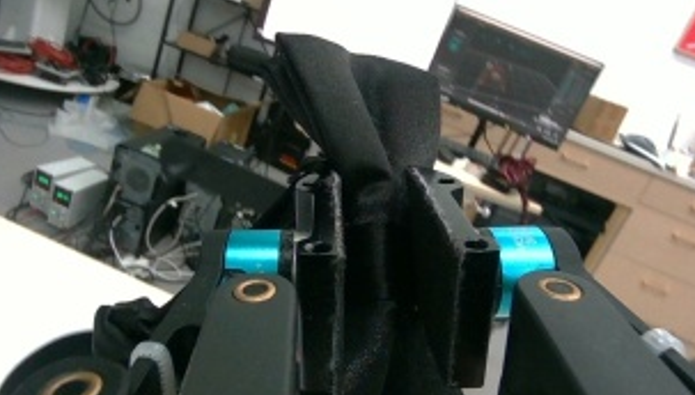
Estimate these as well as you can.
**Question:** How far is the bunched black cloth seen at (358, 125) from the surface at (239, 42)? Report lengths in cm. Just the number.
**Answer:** 334.4

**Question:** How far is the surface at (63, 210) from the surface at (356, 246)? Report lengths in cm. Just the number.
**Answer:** 179.4

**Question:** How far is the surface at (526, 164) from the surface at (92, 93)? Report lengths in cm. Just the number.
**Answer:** 229.9

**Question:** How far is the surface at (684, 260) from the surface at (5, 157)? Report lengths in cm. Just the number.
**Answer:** 315.2

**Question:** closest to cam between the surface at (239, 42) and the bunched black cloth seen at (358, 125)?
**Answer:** bunched black cloth seen at (358, 125)

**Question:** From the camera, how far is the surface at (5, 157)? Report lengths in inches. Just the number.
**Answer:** 77.2

